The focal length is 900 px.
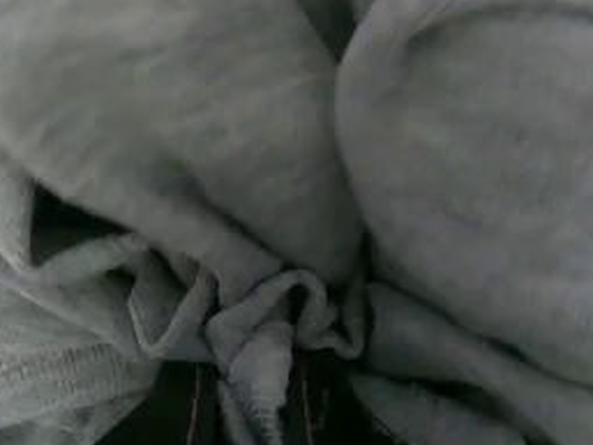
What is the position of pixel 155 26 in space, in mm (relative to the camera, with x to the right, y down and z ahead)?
(-17, -24, 110)

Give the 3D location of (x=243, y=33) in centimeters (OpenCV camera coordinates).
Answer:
(-0.7, -2.3, 11.2)

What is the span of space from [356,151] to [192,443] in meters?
0.04

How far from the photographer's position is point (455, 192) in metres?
0.10

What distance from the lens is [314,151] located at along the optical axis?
11.2 cm

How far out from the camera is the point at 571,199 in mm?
99

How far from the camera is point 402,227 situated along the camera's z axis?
0.11 meters

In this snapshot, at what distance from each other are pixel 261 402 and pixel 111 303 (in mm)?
23

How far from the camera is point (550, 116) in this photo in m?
0.10

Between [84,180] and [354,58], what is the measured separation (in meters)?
0.04

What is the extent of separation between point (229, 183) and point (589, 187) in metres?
0.04

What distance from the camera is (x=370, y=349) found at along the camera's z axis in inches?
4.58

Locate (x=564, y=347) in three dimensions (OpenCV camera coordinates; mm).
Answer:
(30, 14, 102)

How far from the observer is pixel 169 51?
0.360 ft

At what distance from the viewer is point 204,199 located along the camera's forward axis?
0.367ft

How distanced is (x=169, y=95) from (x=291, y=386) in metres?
0.04

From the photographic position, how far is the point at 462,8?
0.10 metres

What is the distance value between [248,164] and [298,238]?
11mm
